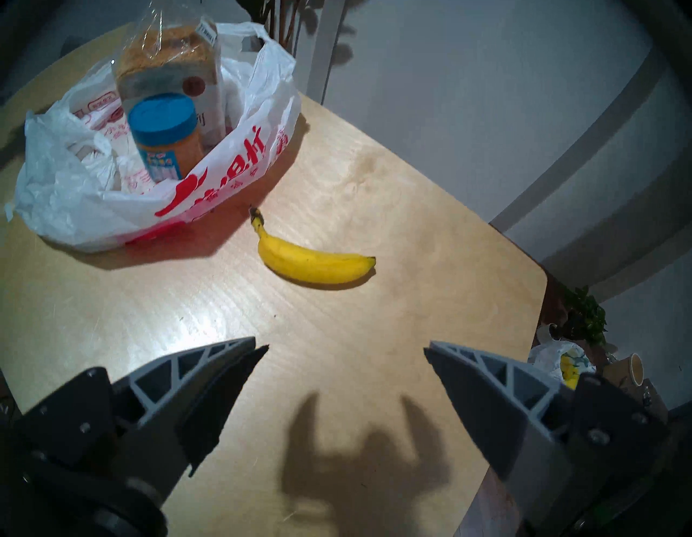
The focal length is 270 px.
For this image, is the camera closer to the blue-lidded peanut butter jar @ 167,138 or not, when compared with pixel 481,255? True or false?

True.

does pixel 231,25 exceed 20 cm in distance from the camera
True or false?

True.

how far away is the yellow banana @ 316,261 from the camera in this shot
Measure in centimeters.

27.2 cm.

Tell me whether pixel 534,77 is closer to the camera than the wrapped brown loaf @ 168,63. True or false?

False.

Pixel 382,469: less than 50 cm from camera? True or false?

True.

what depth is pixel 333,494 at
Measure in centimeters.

21.0 cm.

